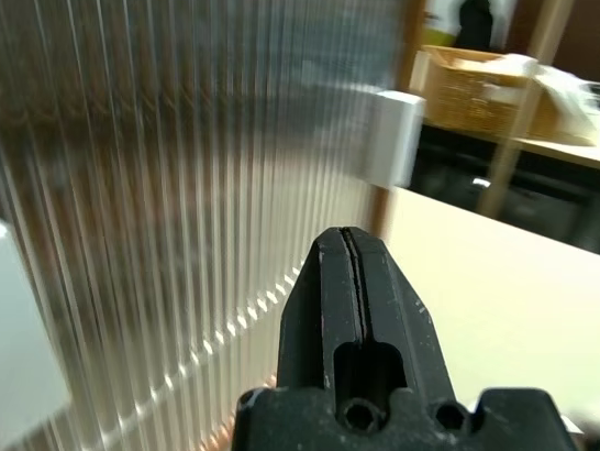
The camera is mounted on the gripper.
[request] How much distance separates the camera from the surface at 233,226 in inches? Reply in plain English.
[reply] Approximately 8.0 inches.
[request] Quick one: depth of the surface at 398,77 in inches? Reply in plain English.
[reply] The depth is 11.0 inches.
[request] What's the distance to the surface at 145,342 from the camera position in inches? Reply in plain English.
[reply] The camera is 7.2 inches from the surface at 145,342.
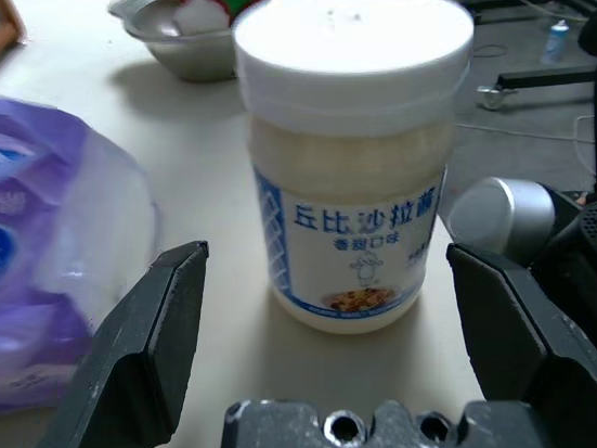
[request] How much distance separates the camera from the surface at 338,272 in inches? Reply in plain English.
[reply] Approximately 5.3 inches.
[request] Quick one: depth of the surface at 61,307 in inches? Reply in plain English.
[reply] The depth is 4.6 inches.
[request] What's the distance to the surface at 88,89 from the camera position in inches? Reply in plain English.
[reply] The camera is 13.3 inches from the surface at 88,89.
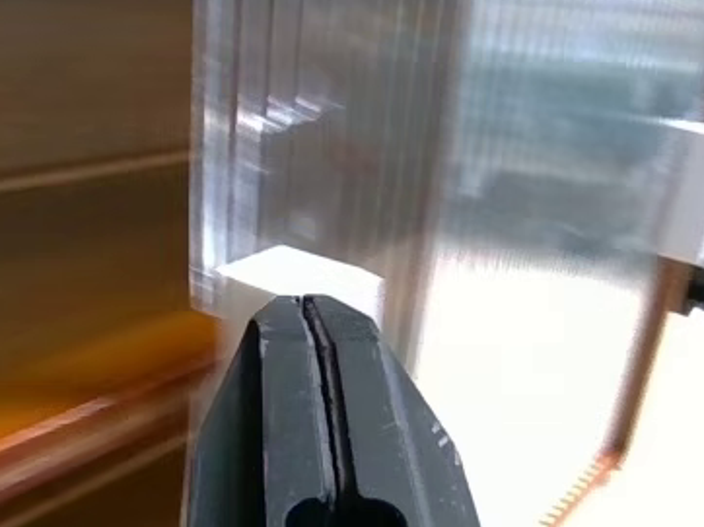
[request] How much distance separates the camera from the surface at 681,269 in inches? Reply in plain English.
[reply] Approximately 14.6 inches.
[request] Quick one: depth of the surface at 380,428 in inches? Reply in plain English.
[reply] The depth is 3.0 inches.
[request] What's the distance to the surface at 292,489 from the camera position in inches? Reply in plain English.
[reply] The camera is 2.7 inches from the surface at 292,489.
